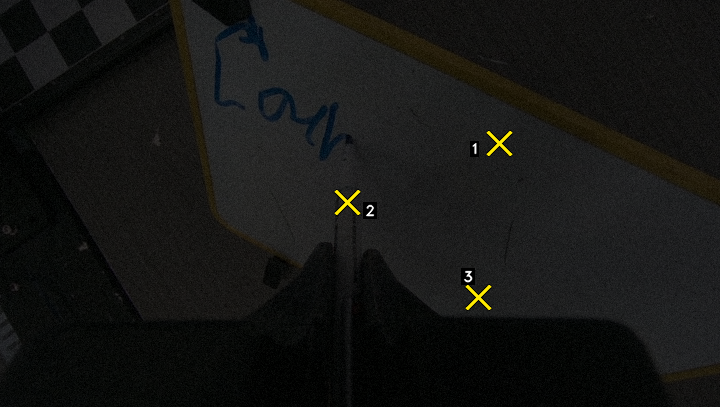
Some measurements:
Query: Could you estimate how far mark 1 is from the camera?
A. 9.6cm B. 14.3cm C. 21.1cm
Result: B
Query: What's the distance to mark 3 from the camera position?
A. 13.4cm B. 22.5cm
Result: B
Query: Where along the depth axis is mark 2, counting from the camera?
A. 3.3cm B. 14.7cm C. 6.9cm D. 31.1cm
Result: B
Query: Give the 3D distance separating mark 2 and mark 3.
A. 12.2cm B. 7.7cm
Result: A
